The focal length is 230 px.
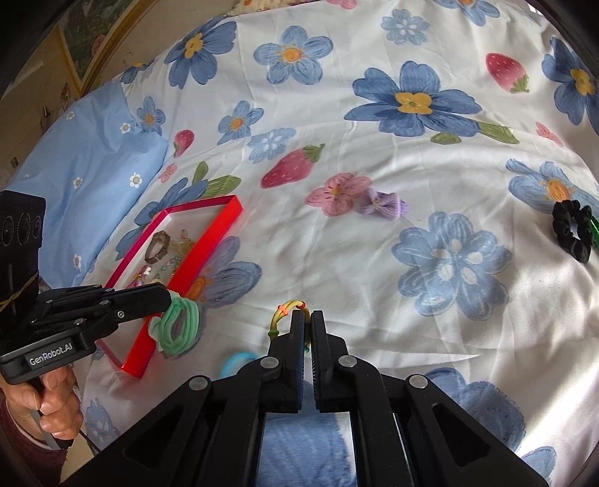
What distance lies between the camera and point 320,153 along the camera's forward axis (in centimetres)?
34.3

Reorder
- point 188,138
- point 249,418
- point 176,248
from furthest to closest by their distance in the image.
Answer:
point 188,138
point 176,248
point 249,418

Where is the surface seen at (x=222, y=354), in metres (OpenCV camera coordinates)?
(-0.067, 0.080, 0.169)

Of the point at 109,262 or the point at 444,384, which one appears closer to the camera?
the point at 444,384

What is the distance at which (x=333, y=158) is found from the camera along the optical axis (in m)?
0.32

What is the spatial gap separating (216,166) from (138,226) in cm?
25.1

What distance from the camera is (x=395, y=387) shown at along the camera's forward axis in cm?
6.7

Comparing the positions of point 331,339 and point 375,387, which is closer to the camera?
point 375,387

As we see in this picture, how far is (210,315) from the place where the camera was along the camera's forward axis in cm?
20.5

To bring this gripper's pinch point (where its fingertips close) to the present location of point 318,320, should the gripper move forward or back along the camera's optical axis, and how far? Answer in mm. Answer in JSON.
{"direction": "back", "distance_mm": 18}

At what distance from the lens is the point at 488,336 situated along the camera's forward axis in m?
0.11

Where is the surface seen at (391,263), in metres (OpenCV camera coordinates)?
(0.072, 0.006, 0.181)

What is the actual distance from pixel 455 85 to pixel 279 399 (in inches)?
23.32

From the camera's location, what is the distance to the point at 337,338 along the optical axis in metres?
0.10

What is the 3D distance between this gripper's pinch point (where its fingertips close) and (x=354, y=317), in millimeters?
48

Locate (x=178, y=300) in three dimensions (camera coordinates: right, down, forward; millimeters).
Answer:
(-89, 31, 144)

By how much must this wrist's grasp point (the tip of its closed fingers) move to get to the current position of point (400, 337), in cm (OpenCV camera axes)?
(6.4, 1.8, 0.9)

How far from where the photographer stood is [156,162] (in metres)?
0.61

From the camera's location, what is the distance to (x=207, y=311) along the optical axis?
0.692 feet

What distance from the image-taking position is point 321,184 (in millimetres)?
293

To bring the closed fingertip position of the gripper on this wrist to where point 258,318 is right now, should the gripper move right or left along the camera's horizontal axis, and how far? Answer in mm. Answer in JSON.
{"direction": "left", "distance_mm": 39}

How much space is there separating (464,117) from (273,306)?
1.469ft

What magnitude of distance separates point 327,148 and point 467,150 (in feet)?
0.72

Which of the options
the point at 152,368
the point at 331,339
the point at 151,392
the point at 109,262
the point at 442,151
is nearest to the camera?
the point at 331,339

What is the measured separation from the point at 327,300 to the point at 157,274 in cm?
27.1

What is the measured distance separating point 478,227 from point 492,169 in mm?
116

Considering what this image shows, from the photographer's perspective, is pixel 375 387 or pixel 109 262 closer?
pixel 375 387
